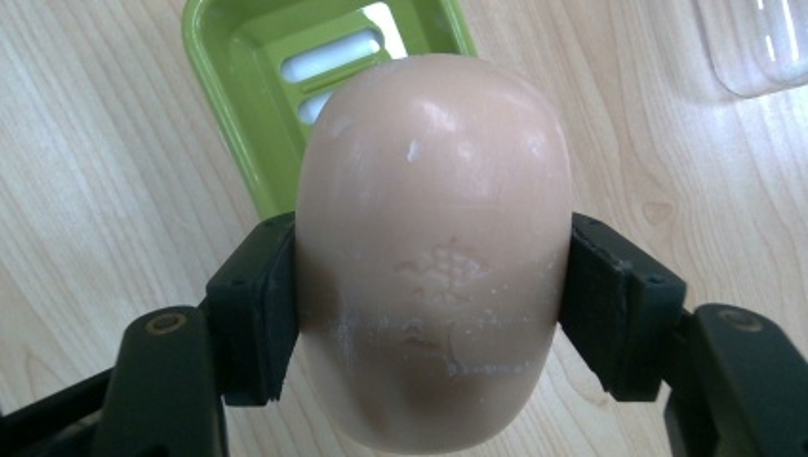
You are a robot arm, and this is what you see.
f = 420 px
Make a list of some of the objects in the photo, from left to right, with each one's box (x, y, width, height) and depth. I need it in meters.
1. green plastic soap dish: [183, 0, 292, 219]; 0.168 m
2. clear plastic container: [697, 0, 111, 97]; 0.195 m

